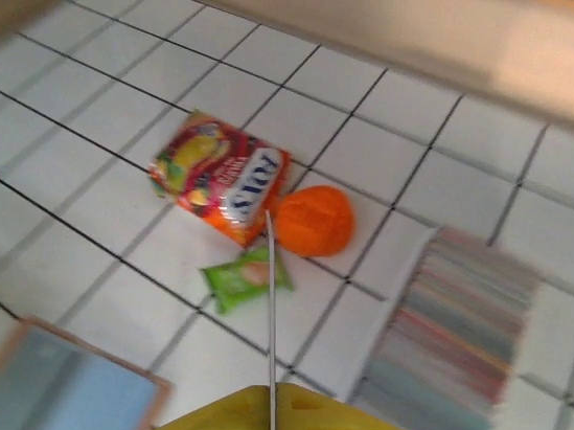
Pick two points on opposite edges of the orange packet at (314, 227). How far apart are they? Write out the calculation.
Real size ≈ 6.4 cm
Endpoints: (314, 186), (314, 256)
Apparent size = 256 − 186 = 70 px
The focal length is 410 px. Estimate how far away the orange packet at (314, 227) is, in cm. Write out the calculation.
Distance = focal length × real size ÷ apparent size = 410 × 6.4 ÷ 70 = 37.5 cm
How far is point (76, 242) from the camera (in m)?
0.422
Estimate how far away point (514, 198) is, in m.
0.424
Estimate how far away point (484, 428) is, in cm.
26.7
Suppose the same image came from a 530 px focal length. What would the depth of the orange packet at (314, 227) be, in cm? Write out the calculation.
Distance = focal length × real size ÷ apparent size = 530 × 6.4 ÷ 70 = 48.5 cm
